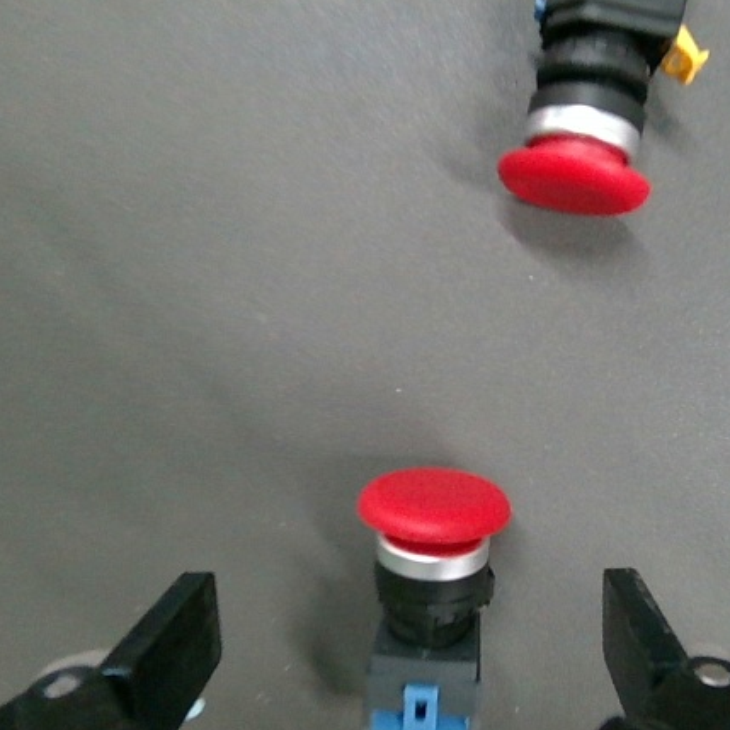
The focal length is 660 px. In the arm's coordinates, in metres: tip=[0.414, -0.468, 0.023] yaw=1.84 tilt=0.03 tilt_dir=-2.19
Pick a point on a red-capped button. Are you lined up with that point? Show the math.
Red-capped button: pixel (569, 174)
Spot straight below the gripper: (413, 614)
Offset right in the image ≈ 0.041 m
Offset up in the image ≈ 0.107 m
Image right, in the arm's axes = (cos(yaw), sin(yaw)) = (cos(1.84), sin(1.84)) = (-0.266, 0.964)
Image up, in the arm's axes = (-sin(yaw), cos(yaw)) = (-0.964, -0.266)
Move = offset right · image right + offset up · image up = 0.041 · (-0.266, 0.964) + 0.107 · (-0.964, -0.266) = (-0.114, 0.011) m
Target = tip + move = (0.414, -0.468) + (-0.114, 0.011) = (0.300, -0.457) m
Length of the move = √((-0.114)² + 0.011²) = 0.115 m
Lined up (within 0.02 m)? 0.115 ≥ 0.02, so no
